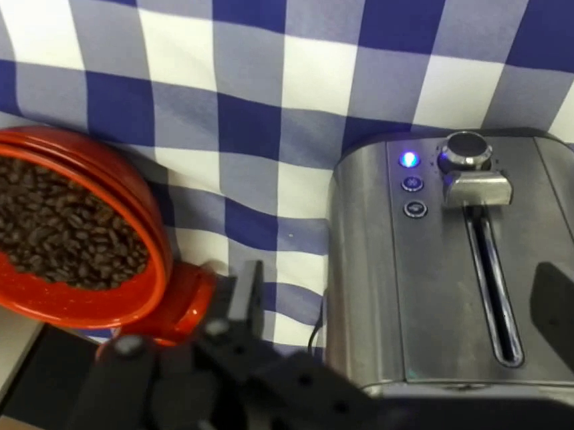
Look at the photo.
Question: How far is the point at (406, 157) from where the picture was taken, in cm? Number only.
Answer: 26.3

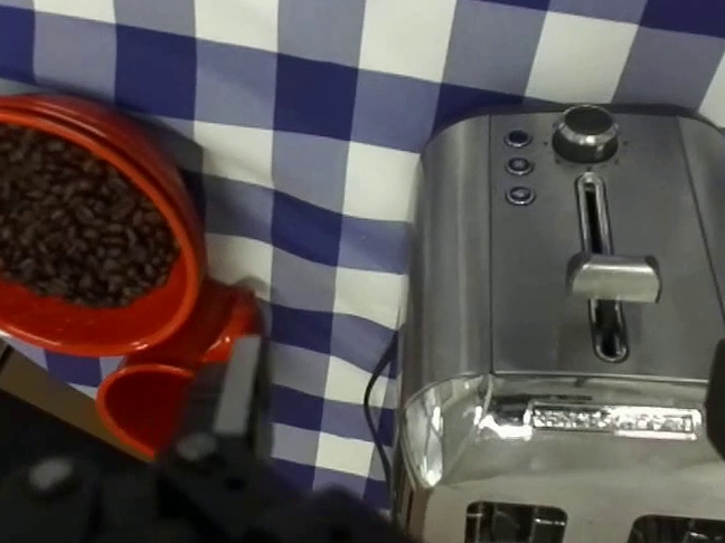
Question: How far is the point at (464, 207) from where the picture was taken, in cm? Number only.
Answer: 34.1

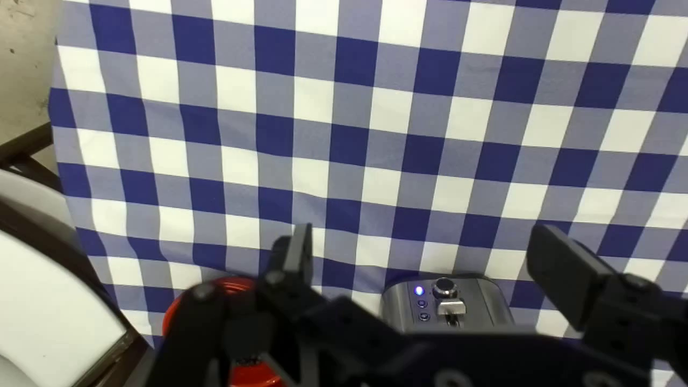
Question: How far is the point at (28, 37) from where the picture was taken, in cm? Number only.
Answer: 110.8

